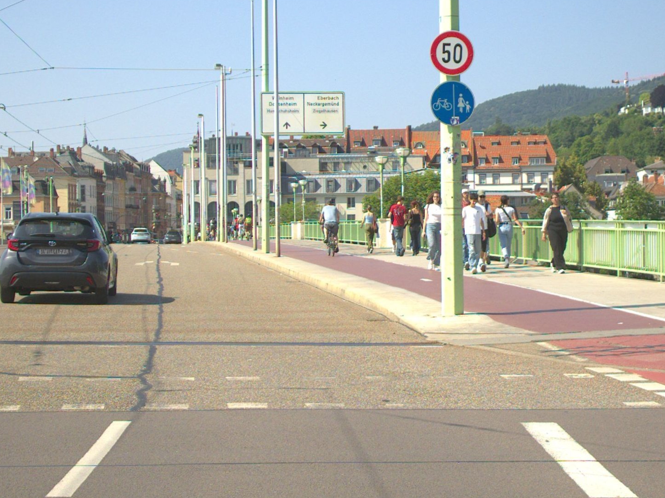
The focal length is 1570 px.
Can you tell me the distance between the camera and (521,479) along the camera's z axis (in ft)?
29.8

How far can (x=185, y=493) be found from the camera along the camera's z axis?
27.4 feet

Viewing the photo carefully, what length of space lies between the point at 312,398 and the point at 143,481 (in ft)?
12.5

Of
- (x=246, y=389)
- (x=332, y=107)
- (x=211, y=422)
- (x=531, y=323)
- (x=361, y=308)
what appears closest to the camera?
(x=211, y=422)

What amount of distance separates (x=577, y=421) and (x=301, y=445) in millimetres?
2394

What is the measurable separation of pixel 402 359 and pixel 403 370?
97cm

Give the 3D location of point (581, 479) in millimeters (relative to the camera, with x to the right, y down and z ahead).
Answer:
(1416, 1306, 8937)

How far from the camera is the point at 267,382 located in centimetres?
1349

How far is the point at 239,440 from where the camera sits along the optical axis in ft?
33.5

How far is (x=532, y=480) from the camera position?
29.6 ft

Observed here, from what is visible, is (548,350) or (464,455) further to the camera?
(548,350)

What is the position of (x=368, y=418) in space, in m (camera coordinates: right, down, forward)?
(0.26, 1.21, 11.31)

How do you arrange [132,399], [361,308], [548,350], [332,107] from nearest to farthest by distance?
[132,399]
[548,350]
[361,308]
[332,107]

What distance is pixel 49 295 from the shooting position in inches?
1003

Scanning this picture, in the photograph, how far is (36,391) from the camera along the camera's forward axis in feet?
42.1

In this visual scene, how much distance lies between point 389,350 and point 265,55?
47.1 metres

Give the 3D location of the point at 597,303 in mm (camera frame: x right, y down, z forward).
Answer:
(3633, 750, 21551)

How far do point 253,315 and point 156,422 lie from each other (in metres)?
10.4

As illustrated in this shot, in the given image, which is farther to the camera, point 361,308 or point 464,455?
point 361,308

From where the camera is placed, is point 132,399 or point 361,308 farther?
point 361,308

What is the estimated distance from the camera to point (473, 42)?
20.7m

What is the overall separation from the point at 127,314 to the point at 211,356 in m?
5.82

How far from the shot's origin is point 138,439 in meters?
10.2
